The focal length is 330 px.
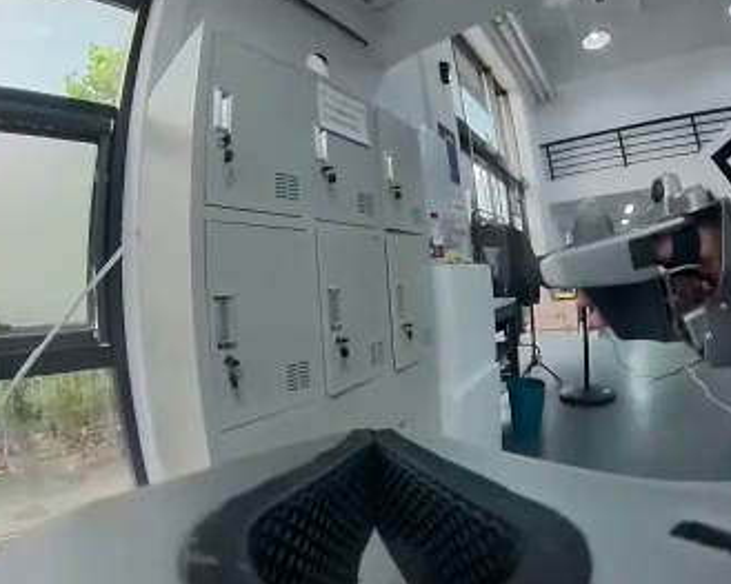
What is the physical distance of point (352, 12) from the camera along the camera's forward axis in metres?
1.525

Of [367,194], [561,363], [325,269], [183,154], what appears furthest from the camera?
[561,363]

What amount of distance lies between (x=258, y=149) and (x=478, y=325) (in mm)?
1190

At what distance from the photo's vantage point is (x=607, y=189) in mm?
5380

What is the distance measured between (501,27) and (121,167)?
225.16 inches

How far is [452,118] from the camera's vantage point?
2.684 m

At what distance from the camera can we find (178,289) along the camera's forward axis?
63.5 centimetres

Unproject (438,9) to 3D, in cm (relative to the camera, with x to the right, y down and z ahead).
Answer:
(41.2, -156.9, 148.8)

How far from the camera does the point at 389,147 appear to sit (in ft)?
3.639

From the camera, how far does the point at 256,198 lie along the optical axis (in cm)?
70.9

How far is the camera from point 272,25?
1.265 meters

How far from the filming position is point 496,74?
16.678ft

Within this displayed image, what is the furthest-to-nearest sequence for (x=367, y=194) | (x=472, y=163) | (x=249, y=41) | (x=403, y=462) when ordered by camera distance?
(x=472, y=163) → (x=249, y=41) → (x=367, y=194) → (x=403, y=462)

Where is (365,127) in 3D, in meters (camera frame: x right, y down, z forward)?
(0.000, -0.533, 1.012)

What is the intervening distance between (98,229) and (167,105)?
1.937 feet

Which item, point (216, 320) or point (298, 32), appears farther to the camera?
point (298, 32)

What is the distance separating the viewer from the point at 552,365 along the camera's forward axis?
3006 millimetres

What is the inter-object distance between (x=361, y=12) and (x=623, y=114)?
623.8cm

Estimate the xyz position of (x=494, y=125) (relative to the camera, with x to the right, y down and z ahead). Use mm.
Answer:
(2113, -2705, 4888)

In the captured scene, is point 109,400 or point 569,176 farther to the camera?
point 569,176

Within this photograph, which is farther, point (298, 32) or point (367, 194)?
point (298, 32)

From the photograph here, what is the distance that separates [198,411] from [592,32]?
7.430 metres

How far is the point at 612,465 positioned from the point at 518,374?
102.1 centimetres
